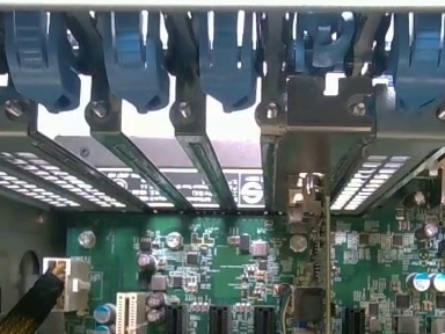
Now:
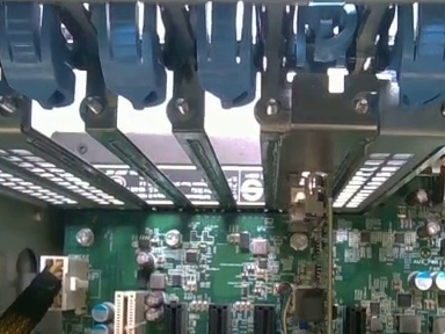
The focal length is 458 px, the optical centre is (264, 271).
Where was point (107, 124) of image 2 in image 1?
[111, 128]
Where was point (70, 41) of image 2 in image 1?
[75, 47]
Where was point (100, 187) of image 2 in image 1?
[102, 189]
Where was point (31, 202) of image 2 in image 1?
[35, 204]
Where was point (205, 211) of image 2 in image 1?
[206, 214]
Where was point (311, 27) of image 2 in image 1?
[309, 33]
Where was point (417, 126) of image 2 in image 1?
[413, 130]
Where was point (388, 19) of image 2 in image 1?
[385, 25]
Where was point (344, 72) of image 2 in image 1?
[341, 76]
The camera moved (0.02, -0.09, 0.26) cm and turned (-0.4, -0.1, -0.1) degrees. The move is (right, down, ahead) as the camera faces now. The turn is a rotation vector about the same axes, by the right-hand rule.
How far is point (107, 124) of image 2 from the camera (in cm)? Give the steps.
Match in image 1: (111, 128)
Lens distortion: small
Without the rotation = (111, 128) rotated by (0.4, 0.1, 0.1) degrees = (112, 124)
Disparity in x = 112 - 107 = 5 px, too small to triangulate
Depth: about 10.6 cm
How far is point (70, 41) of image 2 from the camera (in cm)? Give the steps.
Match in image 1: (75, 47)
Lens distortion: small
Without the rotation = (75, 47) rotated by (0.4, 0.1, 0.1) degrees = (76, 43)
Disparity in x = 76 - 70 = 6 px, too small to triangulate
Depth: about 9.9 cm
